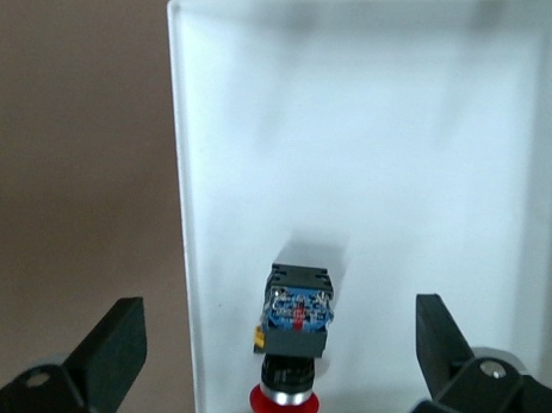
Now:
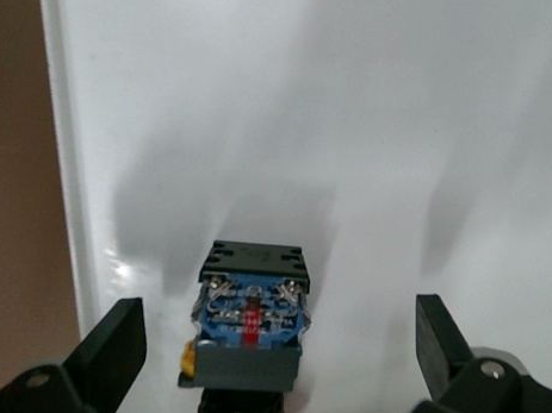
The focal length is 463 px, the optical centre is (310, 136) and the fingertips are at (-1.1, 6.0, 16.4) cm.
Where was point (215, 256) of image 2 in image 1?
[276, 276]
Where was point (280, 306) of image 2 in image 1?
[316, 307]
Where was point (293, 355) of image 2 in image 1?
[322, 336]
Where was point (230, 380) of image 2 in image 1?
[283, 350]
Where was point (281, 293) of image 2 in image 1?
[317, 299]
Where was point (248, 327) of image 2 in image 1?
[297, 319]
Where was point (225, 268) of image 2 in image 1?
[283, 284]
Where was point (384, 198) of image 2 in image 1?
[382, 239]
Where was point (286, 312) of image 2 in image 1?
[319, 311]
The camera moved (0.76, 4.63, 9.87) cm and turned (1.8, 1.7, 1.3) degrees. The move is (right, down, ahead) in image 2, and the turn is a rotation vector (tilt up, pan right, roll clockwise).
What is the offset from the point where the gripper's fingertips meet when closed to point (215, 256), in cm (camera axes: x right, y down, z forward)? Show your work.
Match in image 1: (276, 276)
Lens distortion: small
Corrected for the turn = (276, 276) rotated by (-1.8, -1.7, -1.3) degrees = (265, 293)
Disparity in x = 265 - 215 = 50 px
Pixels from centre = 265 - 310 = -45 px
Depth = (focal length × move right - pixels from centre × move ahead) / disparity = (463 × 0.76 - (-45) × 9.87) / 50 = (351.88 - (-444.15)) / 50 = 796.03 / 50 = 15.9 cm
Right of the camera = (x - centre x) × depth / focal length = (215 - 310) × 15.9 / 463 = -3.3 cm
Down from the camera = (y - centre y) × depth / focal length = (256 - 136) × 15.9 / 463 = 4.1 cm
Offset = (right, down, depth) - fingertips = (-3.3, 4.1, 15.9) - (-1.1, 6.0, 16.4) = (-2.2, -1.9, -0.5) cm
Would the fingertips close on that exact spot? no
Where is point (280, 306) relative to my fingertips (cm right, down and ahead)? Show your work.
Match in image 1: (316, 307)
Lens distortion: small
Corrected for the turn = (316, 307) rotated by (-1.8, -1.7, -1.3) degrees = (306, 324)
Disparity in x = 306 - 280 = 26 px
Pixels from centre = 306 - 310 = -4 px
Depth = (focal length × move right - pixels from centre × move ahead) / disparity = (463 × 0.76 - (-4) × 9.87) / 26 = (351.88 - (-39.48)) / 26 = 391.36 / 26 = 15.1 cm
Right of the camera = (x - centre x) × depth / focal length = (280 - 310) × 15.1 / 463 = -1.0 cm
Down from the camera = (y - centre y) × depth / focal length = (306 - 136) × 15.1 / 463 = 5.5 cm
Offset = (right, down, depth) - fingertips = (-1.0, 5.5, 15.1) - (-1.1, 6.0, 16.4) = (0.1, -0.5, -1.3) cm
Would the fingertips close on that exact spot? yes
